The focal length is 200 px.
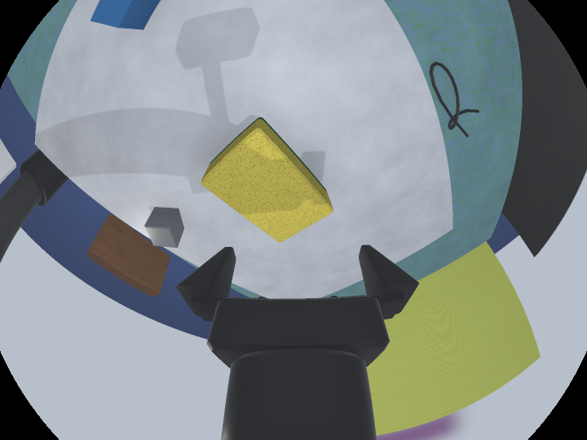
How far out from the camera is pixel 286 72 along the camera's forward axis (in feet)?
0.429

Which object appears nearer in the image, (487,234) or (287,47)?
(287,47)

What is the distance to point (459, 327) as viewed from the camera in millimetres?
339

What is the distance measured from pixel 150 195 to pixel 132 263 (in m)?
1.670

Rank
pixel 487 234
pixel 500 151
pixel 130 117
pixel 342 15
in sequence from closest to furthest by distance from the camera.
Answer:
pixel 342 15, pixel 130 117, pixel 500 151, pixel 487 234

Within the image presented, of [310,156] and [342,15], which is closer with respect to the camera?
[342,15]

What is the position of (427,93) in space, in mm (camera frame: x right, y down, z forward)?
(135, -127, 141)

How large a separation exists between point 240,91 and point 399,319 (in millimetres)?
601

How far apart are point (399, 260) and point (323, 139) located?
0.965ft

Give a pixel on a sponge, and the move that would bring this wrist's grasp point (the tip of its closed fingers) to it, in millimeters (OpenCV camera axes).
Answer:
(267, 182), offset (-24, -55, 22)

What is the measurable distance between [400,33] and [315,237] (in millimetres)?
262

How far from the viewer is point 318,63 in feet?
0.415

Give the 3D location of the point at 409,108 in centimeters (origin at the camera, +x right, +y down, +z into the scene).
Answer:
(11.6, -11.1, 15.4)

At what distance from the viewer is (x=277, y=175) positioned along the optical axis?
0.160m

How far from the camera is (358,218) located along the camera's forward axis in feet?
0.840

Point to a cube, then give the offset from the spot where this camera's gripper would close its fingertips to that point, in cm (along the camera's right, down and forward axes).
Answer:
(165, 226), offset (-14.5, -1.6, 4.8)

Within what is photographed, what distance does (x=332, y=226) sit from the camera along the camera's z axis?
0.262 metres

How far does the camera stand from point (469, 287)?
381 millimetres

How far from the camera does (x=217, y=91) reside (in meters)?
0.135
